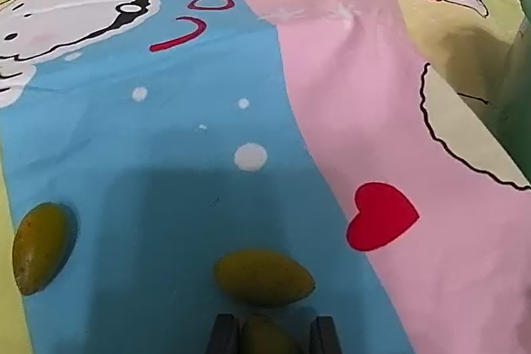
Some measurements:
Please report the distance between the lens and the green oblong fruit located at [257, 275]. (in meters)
I'd say 0.126 meters.

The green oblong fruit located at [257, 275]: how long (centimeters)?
I'd put the green oblong fruit located at [257, 275] at 3.1 centimeters.

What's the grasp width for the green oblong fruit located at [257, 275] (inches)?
Roughly 0.7 inches.

